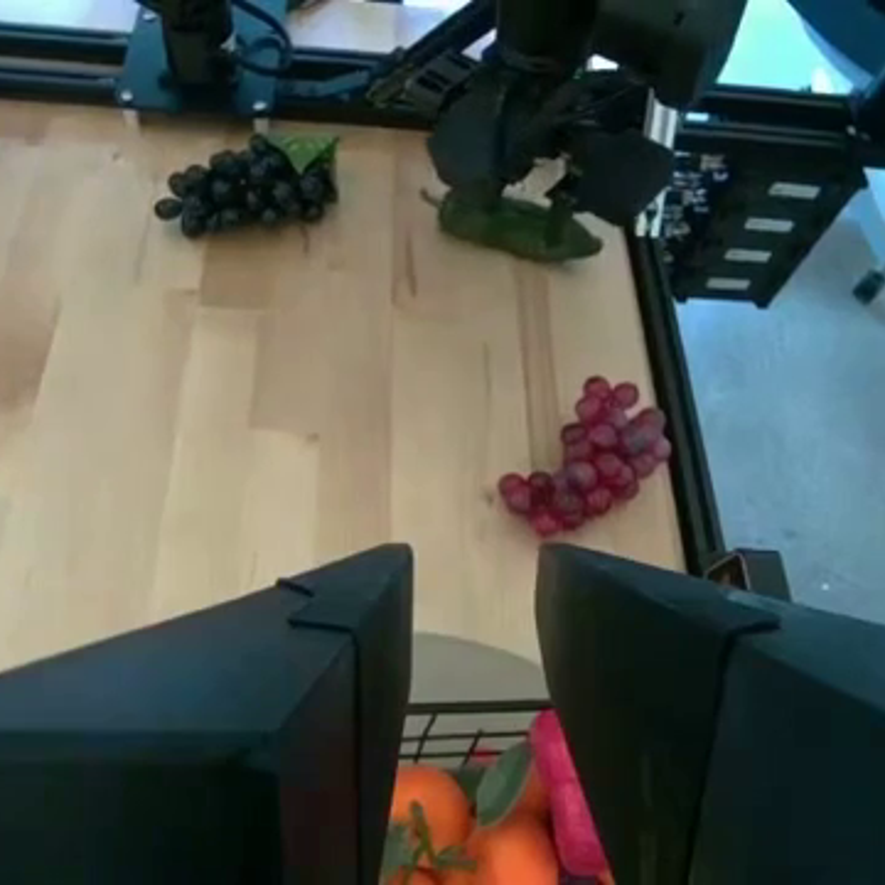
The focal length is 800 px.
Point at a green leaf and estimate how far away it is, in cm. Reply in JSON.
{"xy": [505, 778], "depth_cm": 33.6}
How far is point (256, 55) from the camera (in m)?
0.687
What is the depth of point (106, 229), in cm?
61.1
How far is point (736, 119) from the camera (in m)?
0.766
